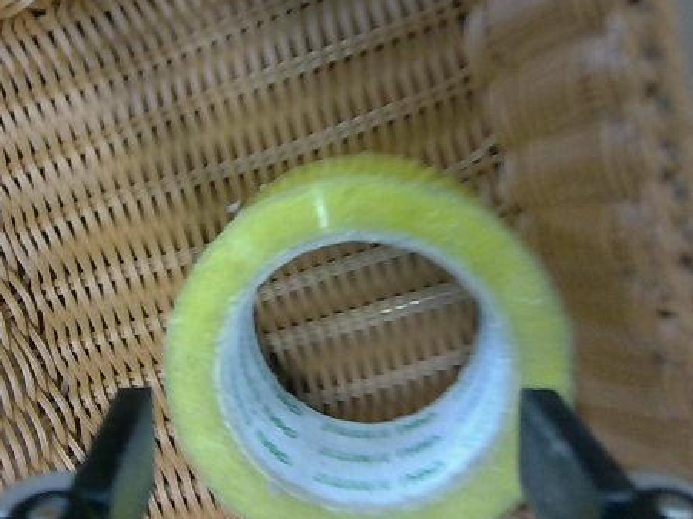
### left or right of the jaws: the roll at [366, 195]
right

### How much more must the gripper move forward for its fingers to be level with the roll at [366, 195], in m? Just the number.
0.048

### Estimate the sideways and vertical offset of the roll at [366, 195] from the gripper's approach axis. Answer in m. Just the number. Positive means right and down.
(0.013, -0.042)

